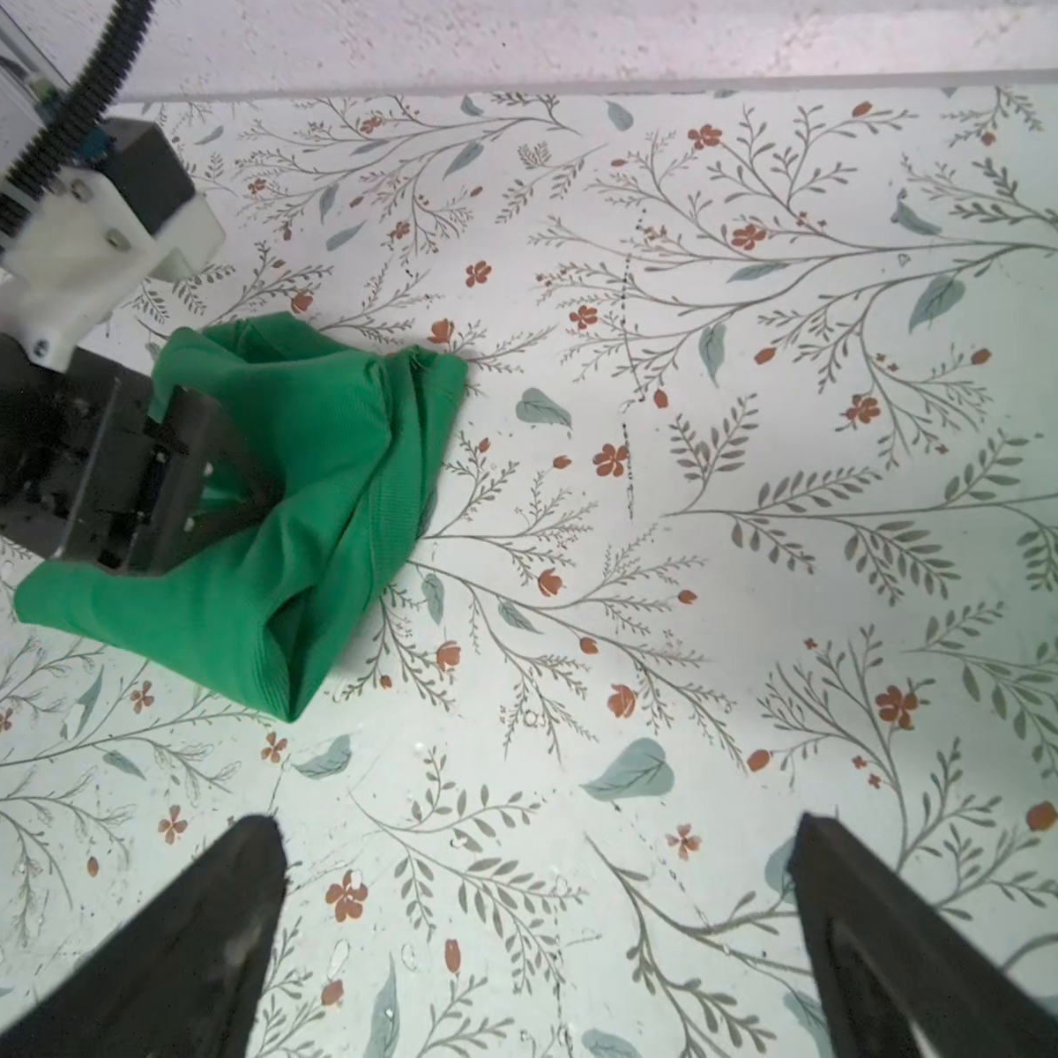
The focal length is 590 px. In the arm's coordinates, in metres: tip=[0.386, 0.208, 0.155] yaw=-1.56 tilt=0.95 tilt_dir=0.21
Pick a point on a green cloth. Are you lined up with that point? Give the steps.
Green cloth: at (249, 619)
Where the gripper would land, going straight down: (639, 837)
Offset right in the picture ≈ -0.142 m
Offset up in the picture ≈ 0.075 m
Picture right, in the arm's axes = (cos(yaw), sin(yaw)) = (cos(-1.56), sin(-1.56)) = (0.011, -1.000)
Picture up, in the arm's axes = (-sin(yaw), cos(yaw)) = (1.000, 0.011)
Move = offset right · picture right + offset up · picture up = -0.142 · (0.011, -1.000) + 0.075 · (1.000, 0.011) = (0.073, 0.143) m
Goal = tip + move = (0.386, 0.208) + (0.073, 0.143) = (0.459, 0.351) m
Length of the move = √(0.073² + 0.143²) = 0.161 m
Lined up (within 0.02 m)? 0.161 ≥ 0.02, so no
